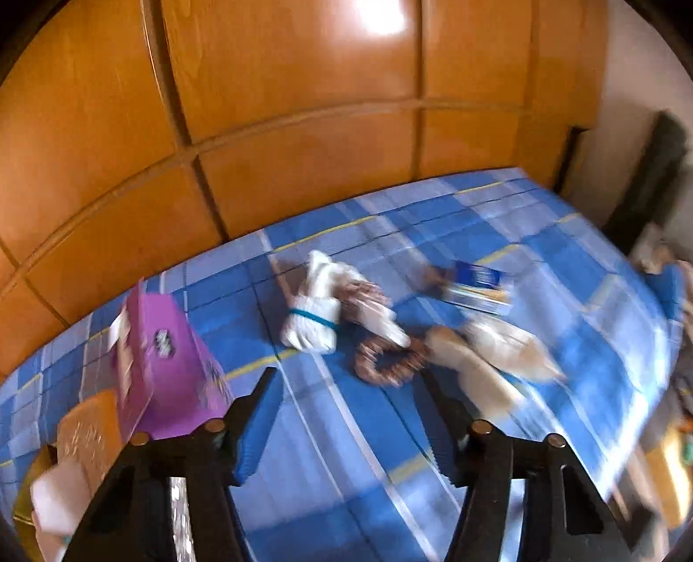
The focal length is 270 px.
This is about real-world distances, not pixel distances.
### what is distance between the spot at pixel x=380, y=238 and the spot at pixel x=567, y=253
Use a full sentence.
The distance separating the spot at pixel x=380, y=238 and the spot at pixel x=567, y=253 is roughly 33.7 centimetres.

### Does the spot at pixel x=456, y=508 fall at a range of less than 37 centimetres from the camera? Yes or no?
yes

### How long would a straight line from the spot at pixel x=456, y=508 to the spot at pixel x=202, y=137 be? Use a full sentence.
Going straight from the spot at pixel x=456, y=508 to the spot at pixel x=202, y=137 covers 49.8 centimetres.

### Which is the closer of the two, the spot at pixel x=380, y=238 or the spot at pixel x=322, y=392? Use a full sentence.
Between the spot at pixel x=380, y=238 and the spot at pixel x=322, y=392, the lens is nearest to the spot at pixel x=322, y=392.

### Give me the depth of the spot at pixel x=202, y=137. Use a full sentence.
Relative to the camera, the spot at pixel x=202, y=137 sits at a depth of 29.1 centimetres.

